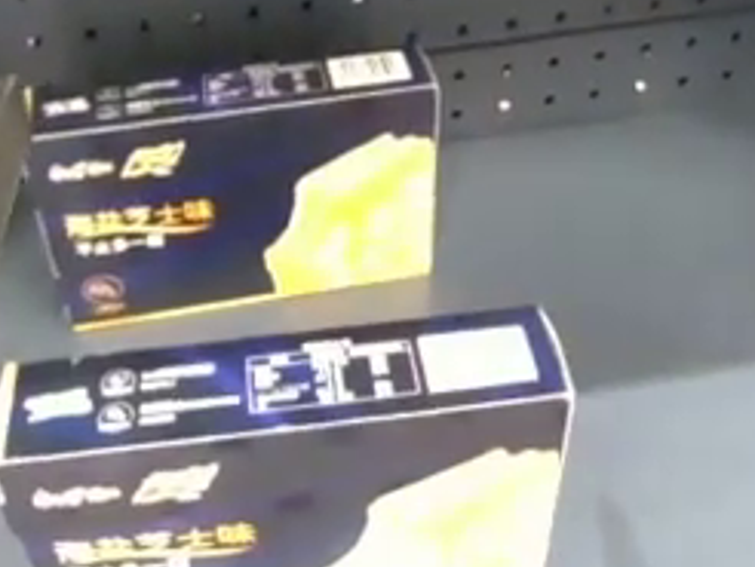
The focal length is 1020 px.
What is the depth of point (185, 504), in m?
0.280
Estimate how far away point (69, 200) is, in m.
0.389
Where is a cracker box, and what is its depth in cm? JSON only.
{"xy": [271, 476], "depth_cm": 27.8}
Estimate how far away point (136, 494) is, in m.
0.275
